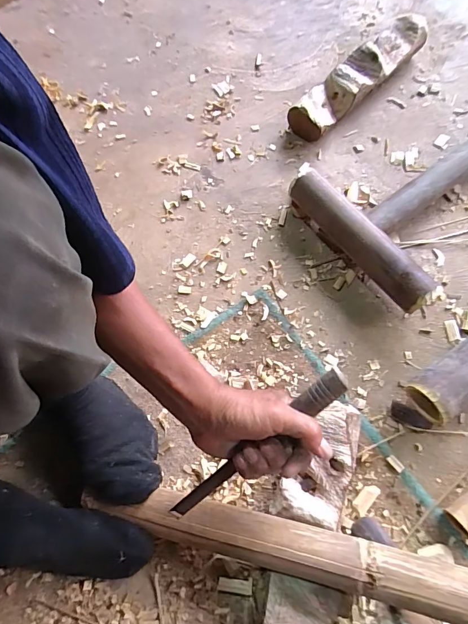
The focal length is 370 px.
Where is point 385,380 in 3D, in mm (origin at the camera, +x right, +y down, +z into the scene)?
(215, 97, 531)

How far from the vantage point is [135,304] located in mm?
338

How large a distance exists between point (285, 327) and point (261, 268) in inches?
4.02

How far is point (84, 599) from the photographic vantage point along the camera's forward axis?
0.442m

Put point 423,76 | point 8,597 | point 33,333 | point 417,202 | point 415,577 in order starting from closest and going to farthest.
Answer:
point 33,333 → point 415,577 → point 8,597 → point 417,202 → point 423,76

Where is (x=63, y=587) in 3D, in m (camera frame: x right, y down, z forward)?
(-0.211, 0.342, 0.446)

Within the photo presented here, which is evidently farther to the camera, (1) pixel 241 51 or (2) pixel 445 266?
(1) pixel 241 51

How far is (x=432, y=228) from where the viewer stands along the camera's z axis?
0.603 m

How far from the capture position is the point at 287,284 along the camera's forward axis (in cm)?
57.6

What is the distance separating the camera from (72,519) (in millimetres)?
419

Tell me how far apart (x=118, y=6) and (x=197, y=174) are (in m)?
0.452

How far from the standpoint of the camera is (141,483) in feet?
1.392

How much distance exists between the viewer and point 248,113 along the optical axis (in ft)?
2.247

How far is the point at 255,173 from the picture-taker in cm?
63.9

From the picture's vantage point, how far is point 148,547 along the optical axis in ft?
1.370

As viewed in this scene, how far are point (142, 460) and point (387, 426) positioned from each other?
0.326m

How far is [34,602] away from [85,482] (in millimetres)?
168

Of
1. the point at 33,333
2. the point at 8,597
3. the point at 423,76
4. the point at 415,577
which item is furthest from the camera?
the point at 423,76

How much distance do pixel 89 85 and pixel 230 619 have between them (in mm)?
876

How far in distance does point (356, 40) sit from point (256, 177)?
0.359 meters

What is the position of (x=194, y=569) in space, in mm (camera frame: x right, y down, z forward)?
(-50, 321, 454)

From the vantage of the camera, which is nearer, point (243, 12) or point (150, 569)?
point (150, 569)
